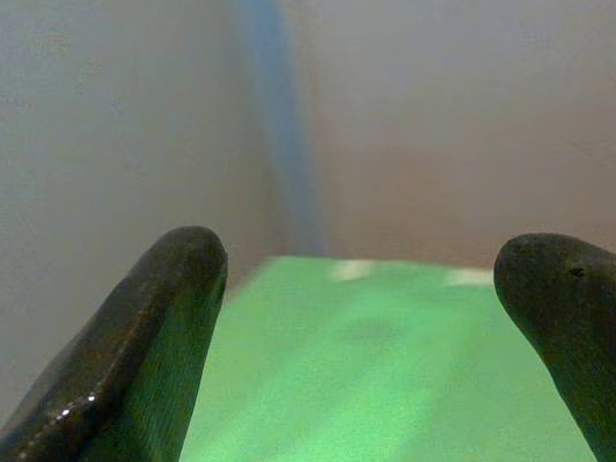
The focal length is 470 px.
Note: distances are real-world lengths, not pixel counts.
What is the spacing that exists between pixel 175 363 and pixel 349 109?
823mm

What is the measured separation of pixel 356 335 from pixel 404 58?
53.4cm

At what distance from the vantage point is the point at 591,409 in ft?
0.25

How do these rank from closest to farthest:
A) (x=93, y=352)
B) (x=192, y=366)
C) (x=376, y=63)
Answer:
(x=93, y=352) → (x=192, y=366) → (x=376, y=63)

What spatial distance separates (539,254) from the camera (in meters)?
0.09

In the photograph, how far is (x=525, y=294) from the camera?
90mm

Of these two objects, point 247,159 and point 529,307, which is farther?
point 247,159

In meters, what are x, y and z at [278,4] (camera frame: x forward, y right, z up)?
(0.841, -0.054, 0.415)

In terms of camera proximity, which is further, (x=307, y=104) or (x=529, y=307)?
(x=307, y=104)

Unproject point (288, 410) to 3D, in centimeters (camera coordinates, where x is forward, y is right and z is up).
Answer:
(36.2, -1.4, -13.8)

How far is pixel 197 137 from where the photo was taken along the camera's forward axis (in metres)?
0.84

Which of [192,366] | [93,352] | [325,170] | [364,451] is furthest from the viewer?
[325,170]

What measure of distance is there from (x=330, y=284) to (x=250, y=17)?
586 millimetres

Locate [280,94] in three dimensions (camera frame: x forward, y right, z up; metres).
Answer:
(0.903, -0.052, 0.266)

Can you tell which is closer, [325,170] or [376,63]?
[376,63]

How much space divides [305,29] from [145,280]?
0.85m

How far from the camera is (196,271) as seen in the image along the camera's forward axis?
0.278 feet

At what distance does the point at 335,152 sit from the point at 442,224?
0.806 ft

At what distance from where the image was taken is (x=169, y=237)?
9.2 centimetres

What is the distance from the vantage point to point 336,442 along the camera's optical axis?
0.33 metres

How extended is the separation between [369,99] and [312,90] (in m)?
0.12

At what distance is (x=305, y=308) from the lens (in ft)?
1.65

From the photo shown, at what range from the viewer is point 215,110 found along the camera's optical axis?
34.46 inches
